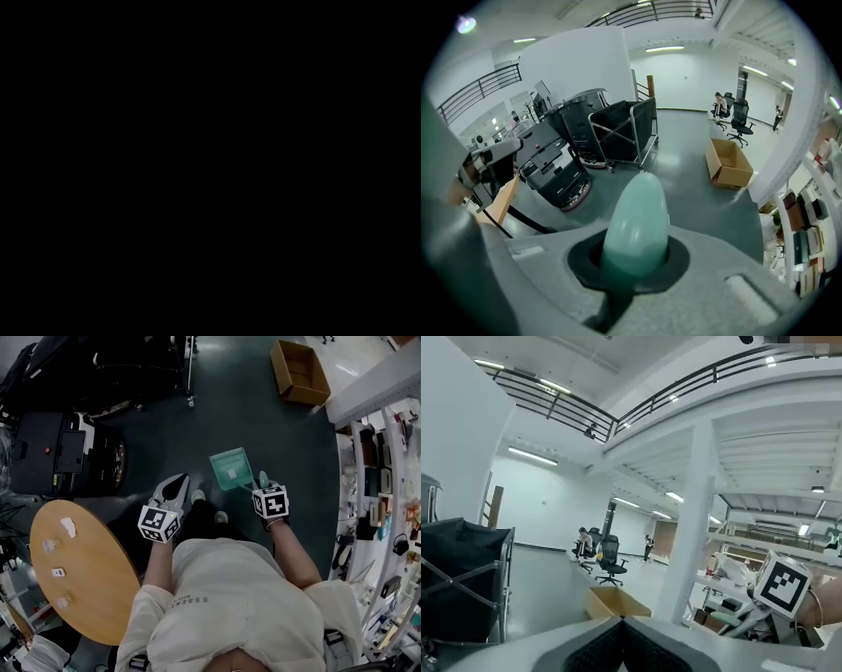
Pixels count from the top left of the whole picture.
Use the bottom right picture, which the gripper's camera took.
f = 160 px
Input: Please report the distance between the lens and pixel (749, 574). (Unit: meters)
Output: 1.237 m
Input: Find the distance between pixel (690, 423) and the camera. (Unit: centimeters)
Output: 180.8 cm
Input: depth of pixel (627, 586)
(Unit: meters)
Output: 3.160 m
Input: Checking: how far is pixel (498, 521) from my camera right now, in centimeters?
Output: 310.8 cm
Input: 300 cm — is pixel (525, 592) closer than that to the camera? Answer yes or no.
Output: yes
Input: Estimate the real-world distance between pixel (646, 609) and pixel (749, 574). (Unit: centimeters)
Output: 108.0 cm
